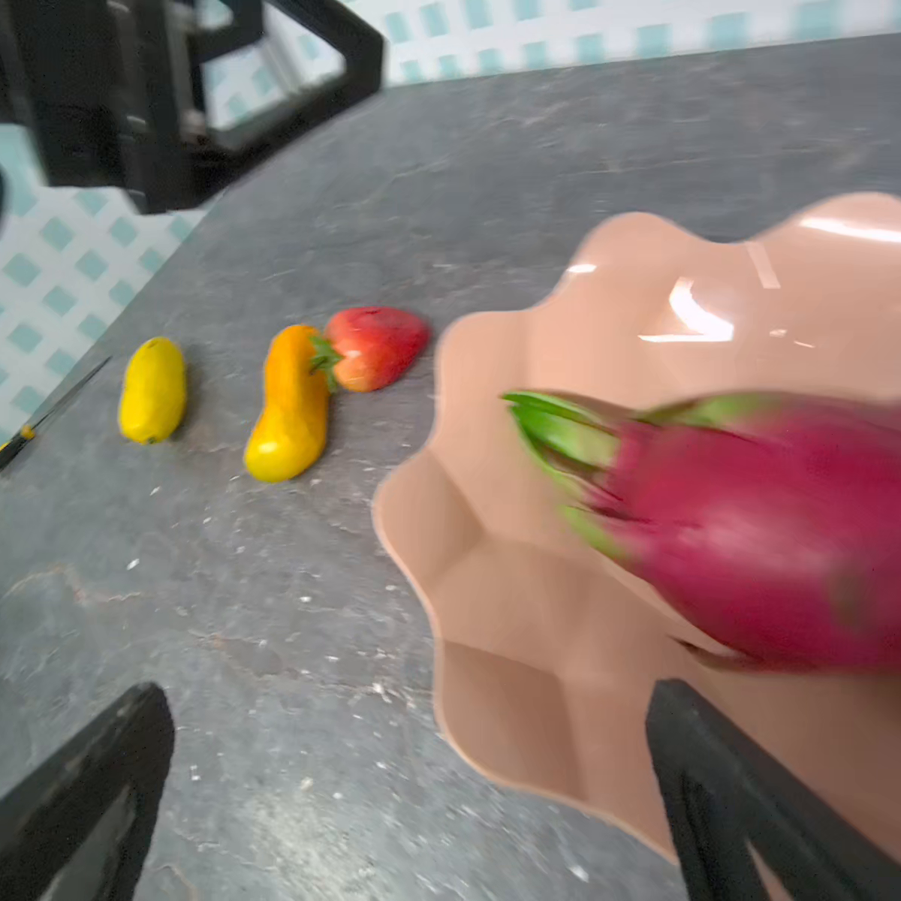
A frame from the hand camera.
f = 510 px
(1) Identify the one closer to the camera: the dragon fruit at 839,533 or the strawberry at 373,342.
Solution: The dragon fruit.
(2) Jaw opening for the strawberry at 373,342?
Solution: 76 mm.
